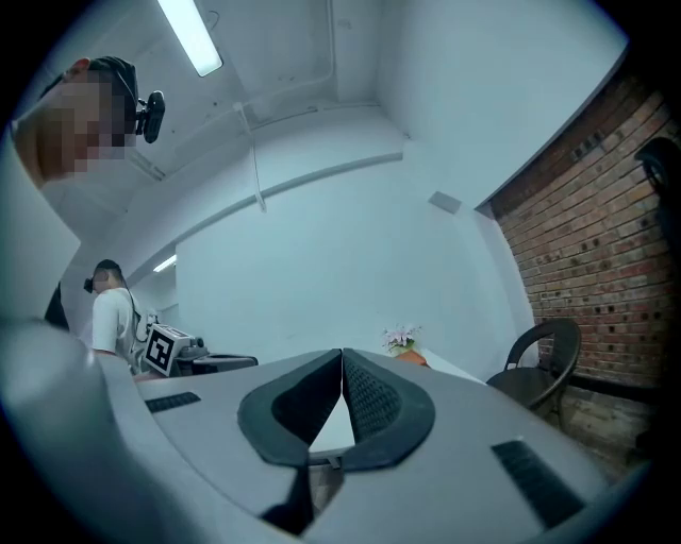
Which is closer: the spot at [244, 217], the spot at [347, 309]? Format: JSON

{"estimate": "spot at [347, 309]"}

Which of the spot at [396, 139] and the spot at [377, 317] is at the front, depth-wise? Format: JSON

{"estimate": "spot at [377, 317]"}

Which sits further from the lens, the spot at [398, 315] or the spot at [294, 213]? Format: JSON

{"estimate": "spot at [294, 213]"}

